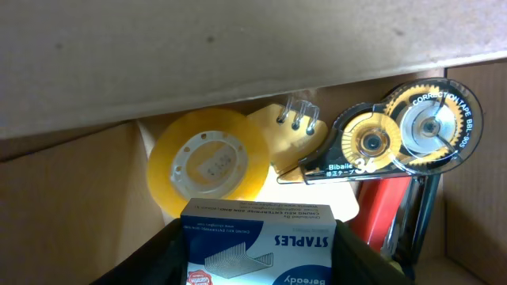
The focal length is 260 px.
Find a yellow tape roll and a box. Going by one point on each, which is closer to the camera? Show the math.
Yellow tape roll: at (224, 165), depth: about 13.4 cm
Box: at (259, 242), depth: about 8.2 cm
Compare the depths: 8.2 < 13.4
Closer to the camera: box
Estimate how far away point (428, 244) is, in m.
0.178
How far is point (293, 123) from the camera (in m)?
0.134
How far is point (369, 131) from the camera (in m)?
0.125
